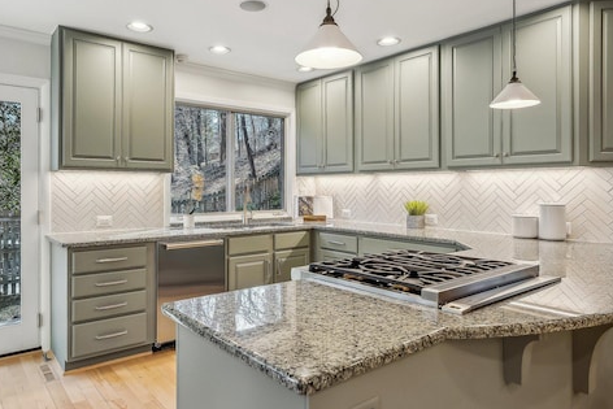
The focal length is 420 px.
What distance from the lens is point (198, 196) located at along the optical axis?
12.8ft

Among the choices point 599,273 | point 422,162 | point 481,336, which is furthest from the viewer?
point 422,162

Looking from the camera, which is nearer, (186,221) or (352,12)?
(352,12)

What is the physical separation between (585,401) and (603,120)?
5.88 feet

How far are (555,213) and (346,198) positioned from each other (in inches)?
81.8

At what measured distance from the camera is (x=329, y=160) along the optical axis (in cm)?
441

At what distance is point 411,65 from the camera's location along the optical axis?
145 inches

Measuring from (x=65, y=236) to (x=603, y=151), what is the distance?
3697 millimetres

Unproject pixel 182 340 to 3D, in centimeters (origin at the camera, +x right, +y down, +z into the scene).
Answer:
(-40, 44, 135)

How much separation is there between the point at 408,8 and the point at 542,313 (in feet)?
7.46

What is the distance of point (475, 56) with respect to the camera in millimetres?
3256

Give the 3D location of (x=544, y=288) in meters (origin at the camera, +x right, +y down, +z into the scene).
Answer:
(0.83, 0.29, 1.56)

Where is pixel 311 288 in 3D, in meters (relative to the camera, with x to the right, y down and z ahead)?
(0.01, 0.30, 1.52)

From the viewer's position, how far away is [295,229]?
3999 millimetres

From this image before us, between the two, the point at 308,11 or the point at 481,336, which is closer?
the point at 481,336

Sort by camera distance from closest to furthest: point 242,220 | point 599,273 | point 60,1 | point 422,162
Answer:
point 599,273, point 60,1, point 422,162, point 242,220

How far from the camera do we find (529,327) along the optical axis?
115 centimetres

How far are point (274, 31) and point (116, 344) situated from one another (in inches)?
103

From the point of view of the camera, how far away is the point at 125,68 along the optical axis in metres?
3.23

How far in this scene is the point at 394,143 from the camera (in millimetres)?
3817

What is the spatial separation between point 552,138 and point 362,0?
153 centimetres

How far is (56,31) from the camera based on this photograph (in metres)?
2.97
